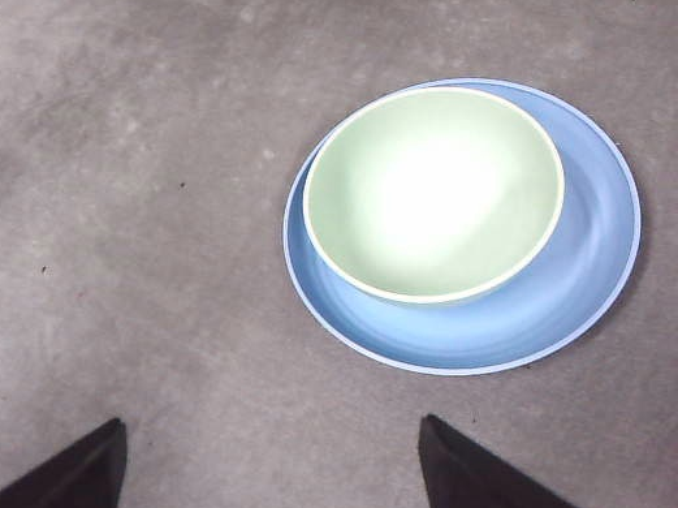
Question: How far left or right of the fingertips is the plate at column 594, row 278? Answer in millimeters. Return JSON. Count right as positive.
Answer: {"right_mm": 178}

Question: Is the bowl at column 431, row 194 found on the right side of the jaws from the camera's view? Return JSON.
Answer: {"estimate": true}

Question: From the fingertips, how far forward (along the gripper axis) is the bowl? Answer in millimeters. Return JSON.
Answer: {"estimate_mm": 279}

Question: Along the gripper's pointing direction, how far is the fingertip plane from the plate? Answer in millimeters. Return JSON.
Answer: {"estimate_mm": 204}

